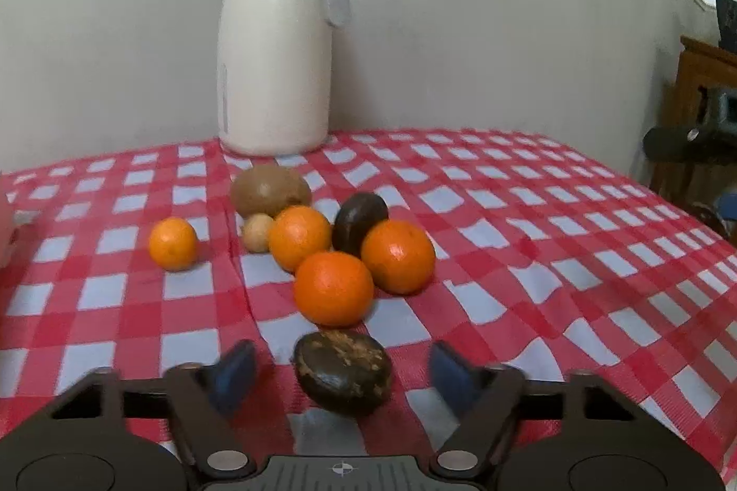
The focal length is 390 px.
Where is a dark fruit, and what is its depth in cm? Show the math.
Location: (343, 379)
Opposite edges: (295, 372), (392, 372)
Size in the image = 392 − 295 = 97 px
Real size ≈ 3.3 cm
Distance from the camera = focal length × real size / size in the image = 390 × 3.3 / 97 = 13.3 cm
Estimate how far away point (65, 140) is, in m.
0.414
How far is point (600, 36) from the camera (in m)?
0.591
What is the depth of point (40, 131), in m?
0.392
